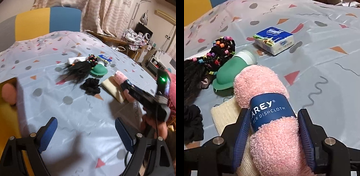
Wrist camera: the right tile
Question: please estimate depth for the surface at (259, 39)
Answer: 290 millimetres

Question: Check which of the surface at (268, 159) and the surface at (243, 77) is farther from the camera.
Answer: the surface at (243, 77)

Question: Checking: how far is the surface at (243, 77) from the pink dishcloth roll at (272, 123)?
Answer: 66 millimetres

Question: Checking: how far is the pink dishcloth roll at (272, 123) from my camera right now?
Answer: 108 millimetres

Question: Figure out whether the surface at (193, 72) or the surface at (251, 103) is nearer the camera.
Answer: the surface at (251, 103)

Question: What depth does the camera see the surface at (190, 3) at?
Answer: 717 millimetres

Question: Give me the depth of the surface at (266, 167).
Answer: 94 millimetres

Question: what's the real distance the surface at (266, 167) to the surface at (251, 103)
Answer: 56 millimetres

